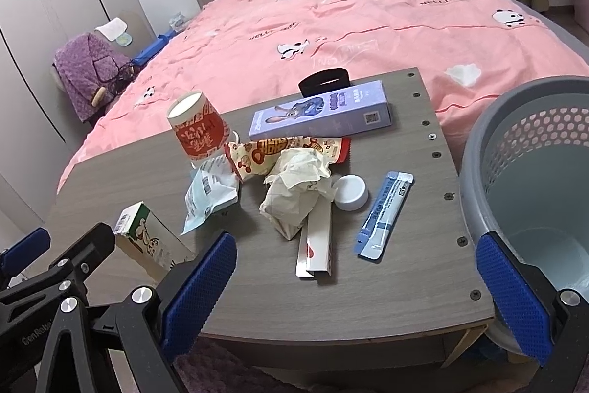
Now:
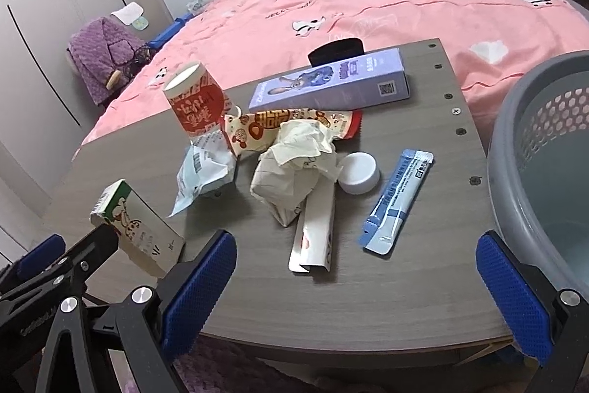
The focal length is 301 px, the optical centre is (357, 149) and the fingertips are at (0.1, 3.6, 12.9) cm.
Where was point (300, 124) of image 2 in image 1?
[299, 152]
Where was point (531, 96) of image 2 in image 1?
[499, 119]
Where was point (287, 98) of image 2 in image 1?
[284, 127]
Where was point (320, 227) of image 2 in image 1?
[321, 238]
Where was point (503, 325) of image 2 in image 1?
[477, 312]
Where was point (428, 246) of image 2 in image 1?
[412, 252]
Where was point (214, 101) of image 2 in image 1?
[215, 128]
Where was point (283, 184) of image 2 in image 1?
[289, 204]
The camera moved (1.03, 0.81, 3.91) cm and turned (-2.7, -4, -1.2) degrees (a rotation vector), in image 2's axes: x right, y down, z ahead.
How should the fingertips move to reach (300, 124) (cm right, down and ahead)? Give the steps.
Same point in image 1: (299, 152)
Lens distortion: small
Corrected for the turn = (299, 152) rotated by (2.7, 4, 1.2) degrees = (321, 137)
Shift in x = 321 - 300 = 21 px
Pixels from centre = 321 - 357 = -36 px
Depth = (focal length * move right - pixels from centre * move ahead) / shift = (301 * 1.03 - (-36) * 3.91) / 21 = (310.03 - (-140.76)) / 21 = 450.79 / 21 = 21.5 cm
Right of the camera = (x - centre x) * depth / focal length = (300 - 357) * 21.5 / 301 = -4.1 cm
Down from the camera = (y - centre y) * depth / focal length = (124 - 149) * 21.5 / 301 = -1.8 cm
Offset = (right, down, depth) - fingertips = (-4.1, -1.8, 21.5) - (0.1, 3.6, 12.9) = (-4.2, -5.4, 8.6) cm
Is that point where the fingertips would close? no
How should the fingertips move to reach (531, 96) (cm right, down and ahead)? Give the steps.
Same point in image 1: (499, 119)
Lens distortion: too large to triangulate
Estimated depth ≈ 20.8 cm
Right of the camera ≈ 13.9 cm
Down from the camera ≈ -4.2 cm
Offset = (right, down, depth) - fingertips = (13.9, -4.2, 20.8) - (0.1, 3.6, 12.9) = (13.8, -7.8, 7.9) cm
Is that point where the fingertips would close? no
